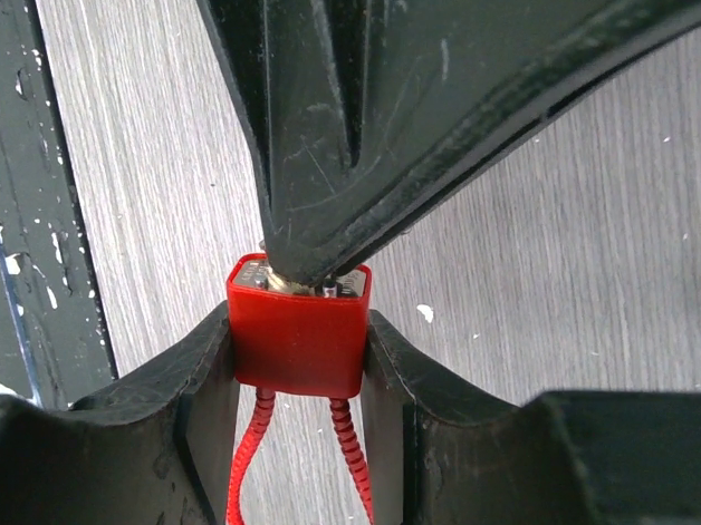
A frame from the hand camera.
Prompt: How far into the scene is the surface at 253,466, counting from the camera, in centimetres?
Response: Maybe 28.7 cm.

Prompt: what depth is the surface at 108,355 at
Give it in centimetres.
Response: Looks like 29.0 cm.

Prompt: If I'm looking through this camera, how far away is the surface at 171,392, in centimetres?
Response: 7.9 cm, roughly.

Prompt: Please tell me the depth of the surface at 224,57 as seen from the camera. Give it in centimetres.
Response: 8.0 cm from the camera.

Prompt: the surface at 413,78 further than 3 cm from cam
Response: Yes.

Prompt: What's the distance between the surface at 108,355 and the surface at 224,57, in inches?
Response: roughly 10.4 in

